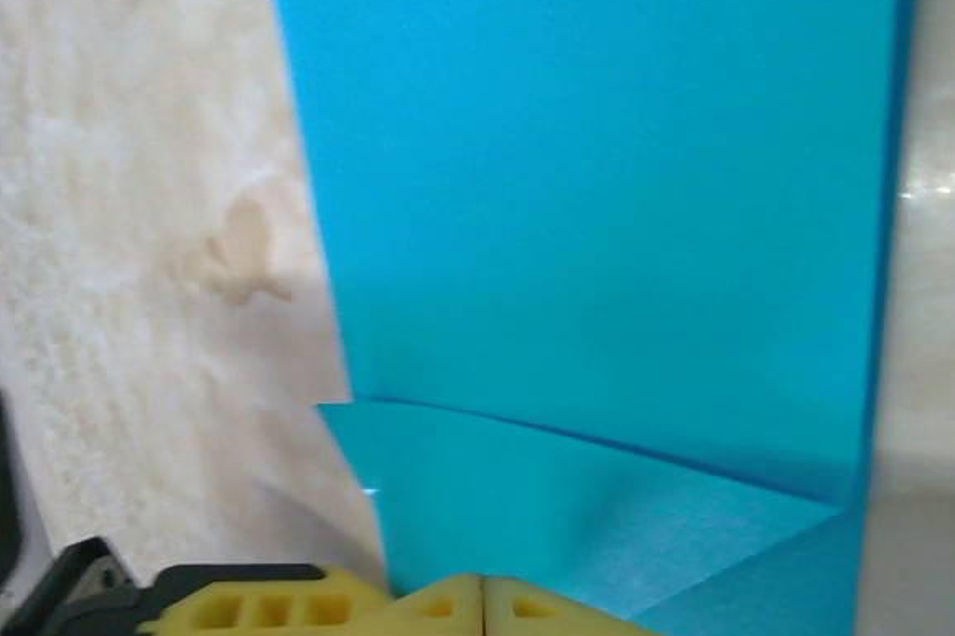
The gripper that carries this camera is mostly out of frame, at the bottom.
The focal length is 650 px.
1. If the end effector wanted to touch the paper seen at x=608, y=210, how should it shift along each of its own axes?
18 millimeters right, 53 millimeters up, 20 millimeters forward
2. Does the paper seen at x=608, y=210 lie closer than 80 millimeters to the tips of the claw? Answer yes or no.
yes
